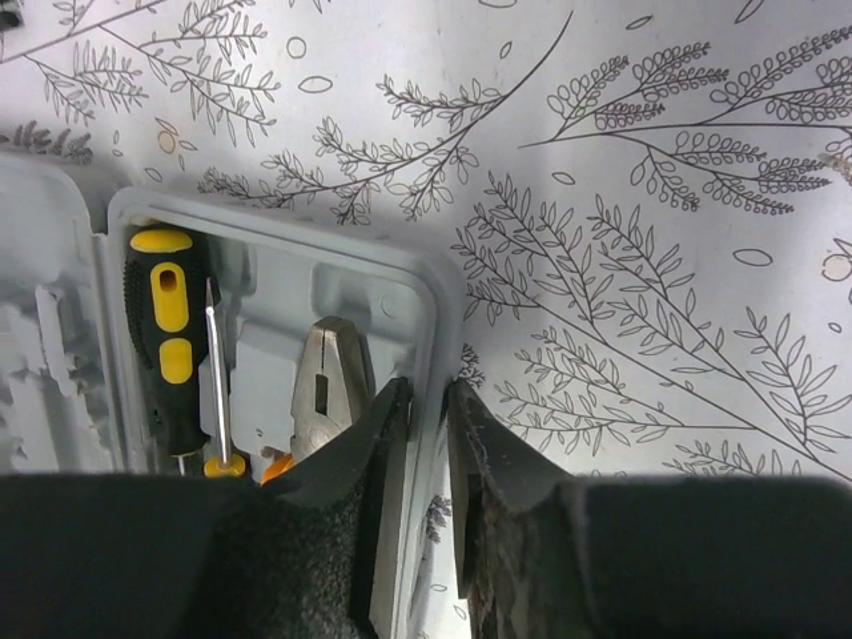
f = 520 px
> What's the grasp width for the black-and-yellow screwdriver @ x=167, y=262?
2.2 cm
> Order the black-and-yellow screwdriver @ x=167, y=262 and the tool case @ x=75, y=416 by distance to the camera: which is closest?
the black-and-yellow screwdriver
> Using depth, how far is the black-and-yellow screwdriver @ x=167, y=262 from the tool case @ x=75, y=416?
11.8 cm
